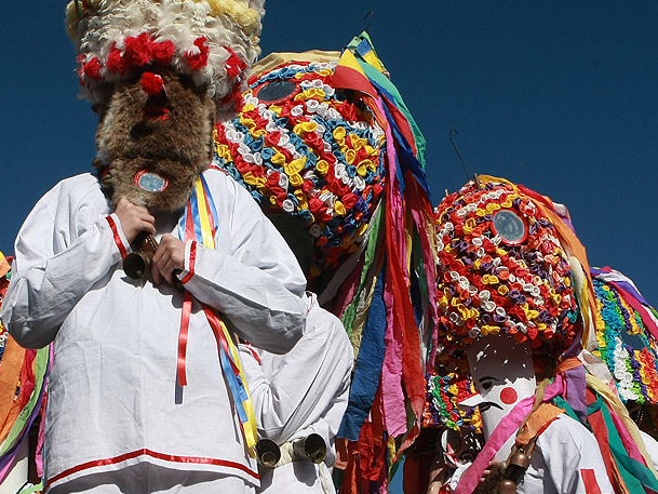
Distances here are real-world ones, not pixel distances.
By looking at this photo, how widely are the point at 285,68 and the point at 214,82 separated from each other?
5.72ft

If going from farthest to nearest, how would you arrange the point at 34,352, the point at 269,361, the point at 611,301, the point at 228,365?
the point at 611,301
the point at 34,352
the point at 269,361
the point at 228,365

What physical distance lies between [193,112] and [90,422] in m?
1.06

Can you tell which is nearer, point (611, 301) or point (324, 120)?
point (324, 120)

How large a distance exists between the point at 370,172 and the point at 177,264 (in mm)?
2017

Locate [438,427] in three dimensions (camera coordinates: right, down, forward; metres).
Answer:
(0.68, 1.12, 6.88)

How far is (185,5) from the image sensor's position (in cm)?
349

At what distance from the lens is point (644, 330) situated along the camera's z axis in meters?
7.98

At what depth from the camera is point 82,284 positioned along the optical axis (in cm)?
298

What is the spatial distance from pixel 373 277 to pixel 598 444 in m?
1.28

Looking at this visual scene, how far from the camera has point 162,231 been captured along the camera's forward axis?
3335mm

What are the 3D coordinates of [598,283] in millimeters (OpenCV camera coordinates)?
(1937, 268, 8118)

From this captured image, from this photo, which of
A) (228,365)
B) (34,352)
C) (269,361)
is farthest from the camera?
(34,352)

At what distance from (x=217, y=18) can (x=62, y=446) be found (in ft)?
4.87

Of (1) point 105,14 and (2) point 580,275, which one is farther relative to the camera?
(2) point 580,275

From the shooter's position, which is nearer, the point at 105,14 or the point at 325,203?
the point at 105,14

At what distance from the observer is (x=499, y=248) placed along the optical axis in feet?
18.4

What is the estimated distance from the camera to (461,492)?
502 centimetres

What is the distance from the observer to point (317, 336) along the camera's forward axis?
4158 mm

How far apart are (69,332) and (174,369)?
0.32 meters

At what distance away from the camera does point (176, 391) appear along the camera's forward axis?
115 inches

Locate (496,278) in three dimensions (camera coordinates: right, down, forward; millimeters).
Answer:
(818, 155, 5481)

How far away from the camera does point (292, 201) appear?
15.3ft
